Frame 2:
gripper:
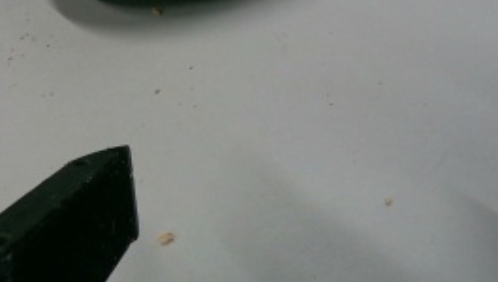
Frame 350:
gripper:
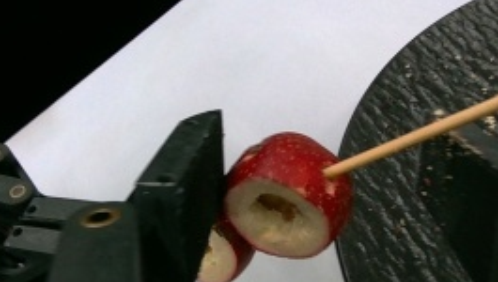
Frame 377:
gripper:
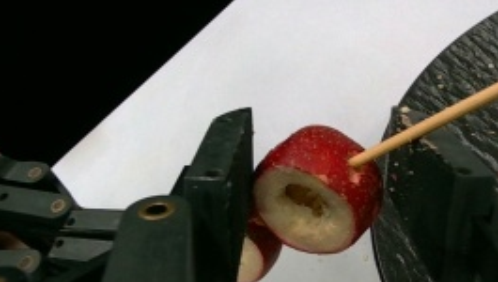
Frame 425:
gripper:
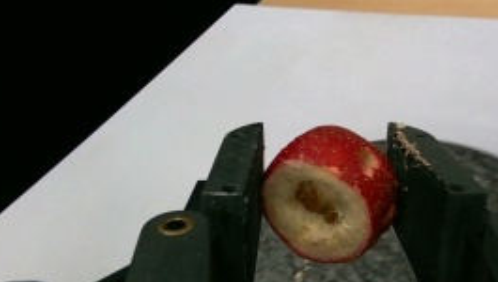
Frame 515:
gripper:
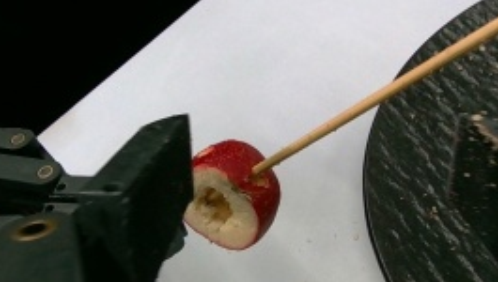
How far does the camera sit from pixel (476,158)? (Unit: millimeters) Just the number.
87
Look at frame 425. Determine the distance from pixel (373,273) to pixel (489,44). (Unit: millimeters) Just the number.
200
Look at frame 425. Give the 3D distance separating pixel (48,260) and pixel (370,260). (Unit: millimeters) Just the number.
296
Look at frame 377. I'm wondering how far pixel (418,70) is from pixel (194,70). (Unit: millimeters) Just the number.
251
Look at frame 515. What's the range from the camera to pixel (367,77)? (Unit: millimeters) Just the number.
241
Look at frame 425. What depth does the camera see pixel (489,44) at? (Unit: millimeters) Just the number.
290
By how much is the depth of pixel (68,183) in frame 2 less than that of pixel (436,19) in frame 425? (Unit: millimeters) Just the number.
265
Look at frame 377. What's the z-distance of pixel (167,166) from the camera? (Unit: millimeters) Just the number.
341
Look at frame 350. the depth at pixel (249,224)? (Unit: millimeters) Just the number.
97
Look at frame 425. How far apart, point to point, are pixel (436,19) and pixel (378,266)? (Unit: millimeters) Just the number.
235
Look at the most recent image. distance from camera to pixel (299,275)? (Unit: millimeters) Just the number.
189
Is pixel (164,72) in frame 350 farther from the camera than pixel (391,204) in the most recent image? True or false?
true
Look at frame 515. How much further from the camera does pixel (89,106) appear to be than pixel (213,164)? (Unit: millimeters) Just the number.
332
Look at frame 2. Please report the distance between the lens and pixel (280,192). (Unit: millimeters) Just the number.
131
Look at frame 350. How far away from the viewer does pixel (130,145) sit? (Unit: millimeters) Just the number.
328
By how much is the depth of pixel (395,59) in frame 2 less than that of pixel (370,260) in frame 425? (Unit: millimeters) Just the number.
73
